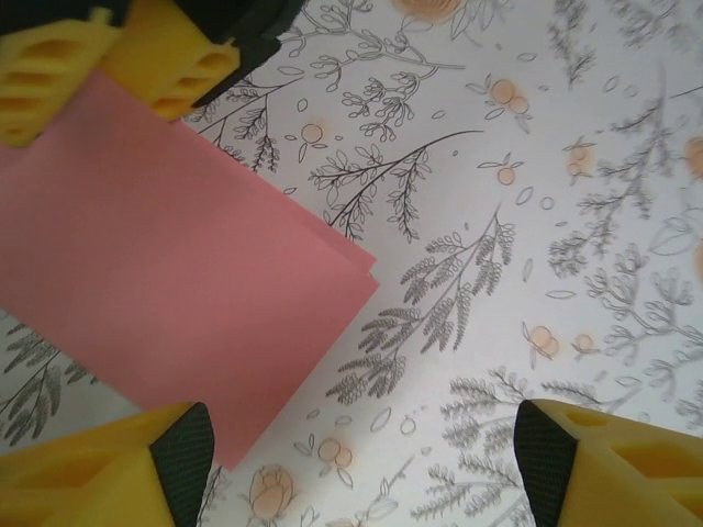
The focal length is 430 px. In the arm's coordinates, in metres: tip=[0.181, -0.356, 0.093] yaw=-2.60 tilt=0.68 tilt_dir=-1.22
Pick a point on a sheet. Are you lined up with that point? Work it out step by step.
Sheet: pixel (543, 121)
Spot straight below the gripper: (332, 393)
Error right in the image ≈ 0.100 m
Error up in the image ≈ 0.122 m
Image right, in the arm's axes = (cos(yaw), sin(yaw)) = (cos(-2.60), sin(-2.60)) = (-0.857, -0.516)
Image up, in the arm's axes = (-sin(yaw), cos(yaw)) = (0.516, -0.857)
Move = error right × image right + error up × image up = 0.100 × (-0.857, -0.516) + 0.122 × (0.516, -0.857) = (-0.023, -0.156) m
Target = tip + move = (0.181, -0.356) + (-0.023, -0.156) = (0.158, -0.512) m
Length of the move = √((-0.023)² + (-0.156)²) = 0.158 m
Lined up (within 0.02 m)? 0.158 ≥ 0.02, so no
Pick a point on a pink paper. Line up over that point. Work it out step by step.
Pink paper: pixel (162, 264)
Spot straight below the gripper: (332, 393)
Error right in the image ≈ -0.059 m
Error up in the image ≈ 0.045 m
Image right, in the arm's axes = (cos(yaw), sin(yaw)) = (cos(-2.60), sin(-2.60)) = (-0.857, -0.516)
Image up, in the arm's axes = (-sin(yaw), cos(yaw)) = (0.516, -0.857)
Move = error right × image right + error up × image up = -0.059 × (-0.857, -0.516) + 0.045 × (0.516, -0.857) = (0.074, -0.008) m
Target = tip + move = (0.181, -0.356) + (0.074, -0.008) = (0.255, -0.364) m
Length of the move = √(0.074² + (-0.008)²) = 0.074 m
Lined up to begin with (within 0.02 m)? 0.074 ≥ 0.02, so no
